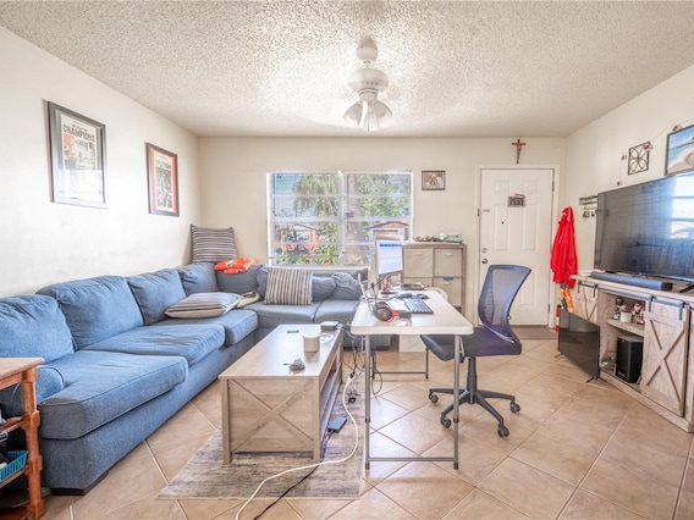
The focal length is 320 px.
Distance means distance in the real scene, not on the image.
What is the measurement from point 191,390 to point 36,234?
1.45 m

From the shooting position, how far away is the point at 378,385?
102 inches

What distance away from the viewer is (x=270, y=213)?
4.36 metres

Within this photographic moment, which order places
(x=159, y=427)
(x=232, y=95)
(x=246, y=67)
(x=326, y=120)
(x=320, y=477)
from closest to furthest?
(x=320, y=477) < (x=159, y=427) < (x=246, y=67) < (x=232, y=95) < (x=326, y=120)

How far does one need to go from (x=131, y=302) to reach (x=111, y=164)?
47.6 inches

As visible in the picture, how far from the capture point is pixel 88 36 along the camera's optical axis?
216cm

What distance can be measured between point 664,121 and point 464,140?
195cm

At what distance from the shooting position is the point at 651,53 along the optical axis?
2.12 metres

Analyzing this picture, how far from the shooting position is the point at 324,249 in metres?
4.34

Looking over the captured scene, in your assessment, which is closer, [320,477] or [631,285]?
[320,477]

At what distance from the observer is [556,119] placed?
3350 mm

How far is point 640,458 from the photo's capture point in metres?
1.65

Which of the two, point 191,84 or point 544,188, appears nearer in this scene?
point 191,84

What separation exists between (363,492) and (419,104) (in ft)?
10.1

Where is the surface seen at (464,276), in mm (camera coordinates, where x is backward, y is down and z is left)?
(-3981, 207, -1487)

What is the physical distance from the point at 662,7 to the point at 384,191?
289 centimetres

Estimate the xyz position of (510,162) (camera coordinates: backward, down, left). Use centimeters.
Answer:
(-403, -124, -210)

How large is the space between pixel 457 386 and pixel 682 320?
153 centimetres

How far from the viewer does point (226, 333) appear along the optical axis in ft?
9.00

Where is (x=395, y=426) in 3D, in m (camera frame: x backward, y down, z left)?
(-2.02, 1.04, -0.31)

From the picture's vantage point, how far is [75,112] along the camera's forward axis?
8.32 feet

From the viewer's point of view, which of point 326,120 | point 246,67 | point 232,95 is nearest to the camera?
point 246,67
